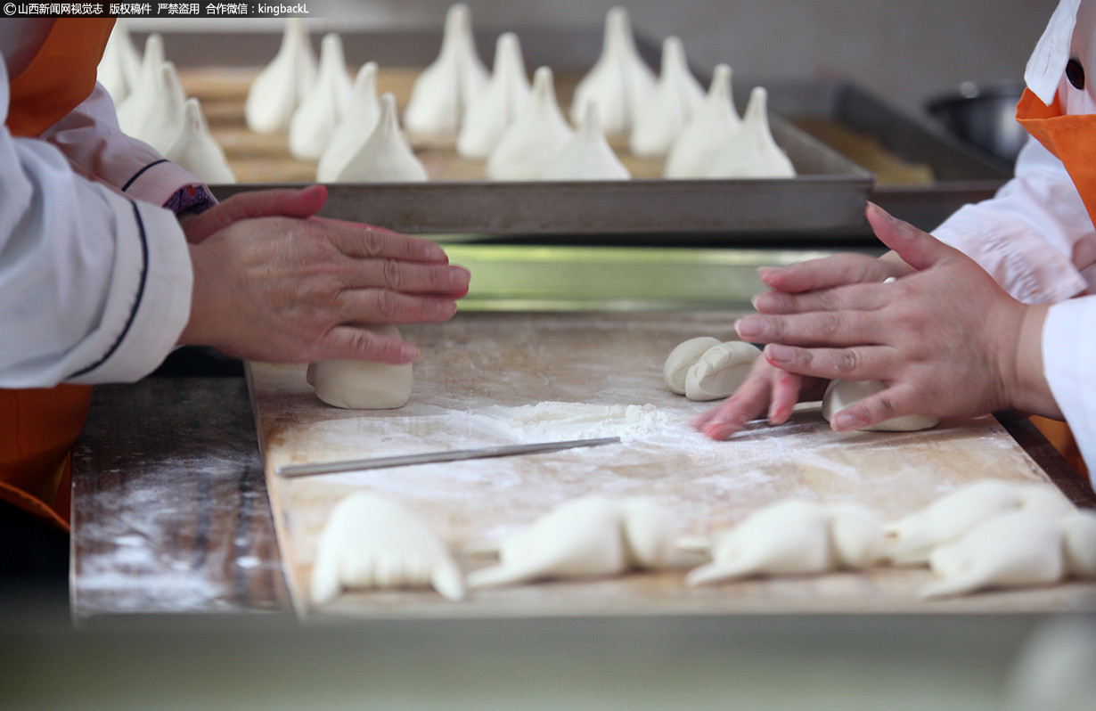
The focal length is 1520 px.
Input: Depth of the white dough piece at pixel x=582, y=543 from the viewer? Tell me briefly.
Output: 0.716 m or so.
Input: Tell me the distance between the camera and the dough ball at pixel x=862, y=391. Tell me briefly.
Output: Estimated at 0.882 m.
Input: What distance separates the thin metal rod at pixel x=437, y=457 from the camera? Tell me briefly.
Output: It's roughly 0.832 m from the lens.
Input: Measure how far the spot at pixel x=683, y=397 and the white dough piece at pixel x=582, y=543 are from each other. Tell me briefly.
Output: Just about 0.246 m.
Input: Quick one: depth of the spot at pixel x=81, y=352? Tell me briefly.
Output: 0.771 m or so.
